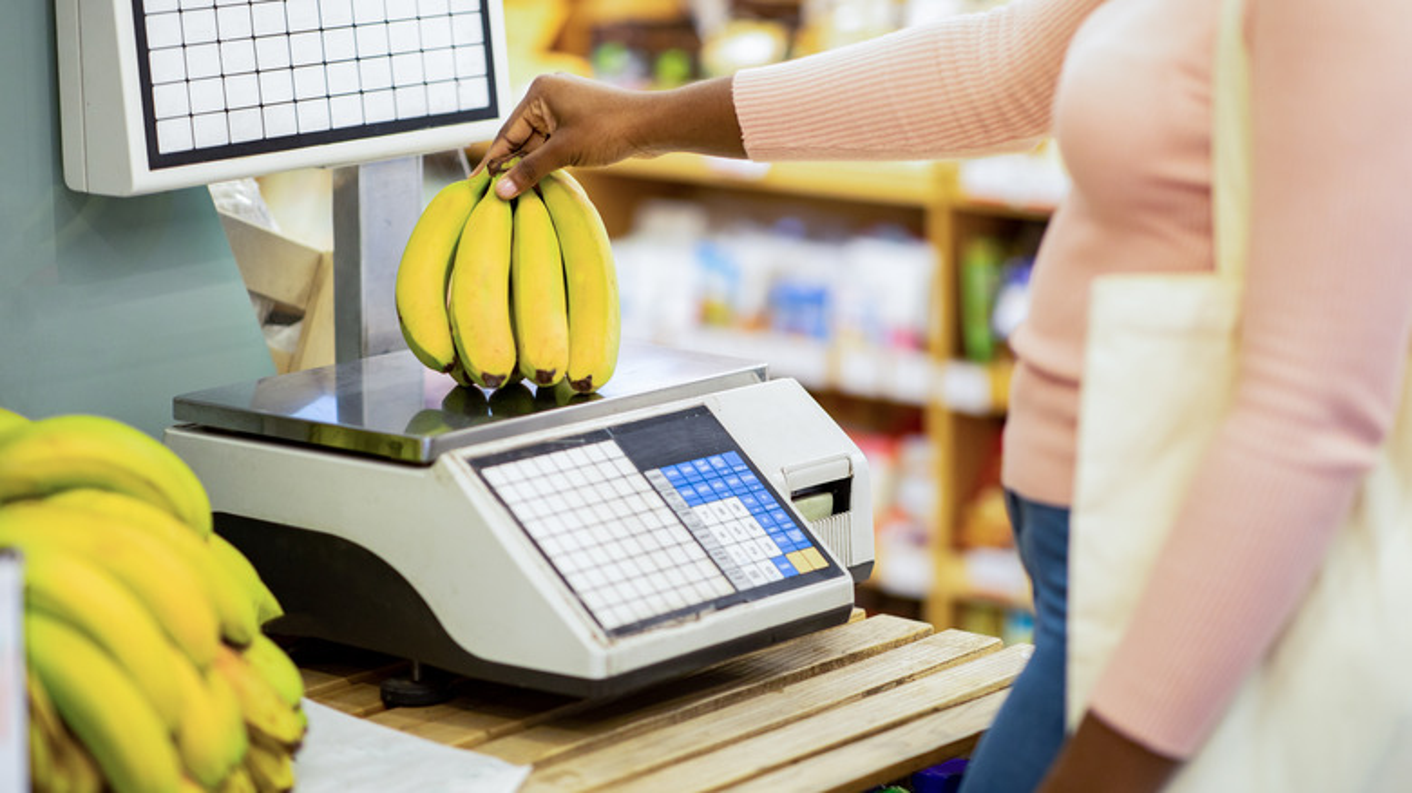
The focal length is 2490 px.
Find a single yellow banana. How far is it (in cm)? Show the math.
Position in the image: (585, 283)
Endpoints: (567, 172), (601, 386)
Apparent span = sqrt((601 - 567)**2 + (386 - 172)**2) = 217 px
Actual span ~ 15.5 cm
Depth = focal length * actual span / apparent span = 2490 * 15.5 / 217 = 177.9 cm
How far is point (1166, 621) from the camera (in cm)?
134.7
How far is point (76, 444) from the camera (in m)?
1.46
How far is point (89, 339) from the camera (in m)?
1.83
